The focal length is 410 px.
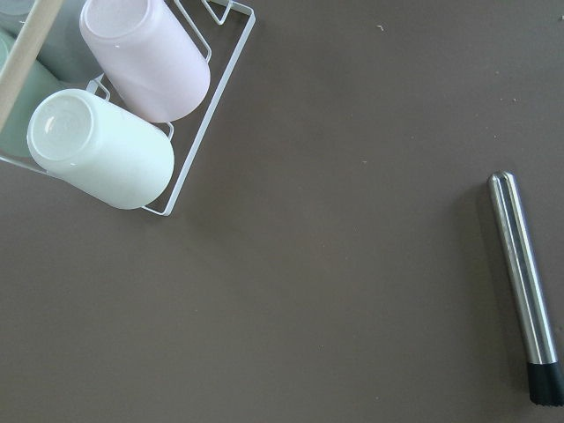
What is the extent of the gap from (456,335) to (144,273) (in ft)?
0.998

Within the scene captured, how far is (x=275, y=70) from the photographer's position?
0.418m

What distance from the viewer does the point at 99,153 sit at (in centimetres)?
25.9

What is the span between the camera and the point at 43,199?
1.395ft

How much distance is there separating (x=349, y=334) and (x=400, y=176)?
0.522ft

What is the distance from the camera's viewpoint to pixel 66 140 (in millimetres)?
255

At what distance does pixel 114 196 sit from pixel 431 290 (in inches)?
11.40

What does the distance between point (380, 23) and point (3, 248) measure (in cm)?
45.1

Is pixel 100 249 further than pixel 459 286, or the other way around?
pixel 100 249

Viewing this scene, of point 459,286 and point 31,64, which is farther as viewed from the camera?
point 459,286

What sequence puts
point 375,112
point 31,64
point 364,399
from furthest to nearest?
1. point 375,112
2. point 364,399
3. point 31,64

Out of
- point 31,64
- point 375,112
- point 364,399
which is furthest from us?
point 375,112

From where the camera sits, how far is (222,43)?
42.4cm

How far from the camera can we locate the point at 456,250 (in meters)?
0.387

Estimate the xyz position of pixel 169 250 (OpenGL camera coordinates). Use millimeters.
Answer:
(-113, -37, -410)

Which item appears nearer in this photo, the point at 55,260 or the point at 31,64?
the point at 31,64

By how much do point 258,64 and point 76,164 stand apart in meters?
0.230

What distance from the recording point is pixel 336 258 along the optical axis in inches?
15.58

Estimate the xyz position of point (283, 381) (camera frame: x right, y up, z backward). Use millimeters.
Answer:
(1, -159, -389)

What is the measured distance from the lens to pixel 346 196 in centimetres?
40.1

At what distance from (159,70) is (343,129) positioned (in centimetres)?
19.1

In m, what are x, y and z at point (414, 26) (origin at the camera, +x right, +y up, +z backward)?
(0.132, 0.188, -0.411)

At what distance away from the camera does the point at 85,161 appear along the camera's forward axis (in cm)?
25.7
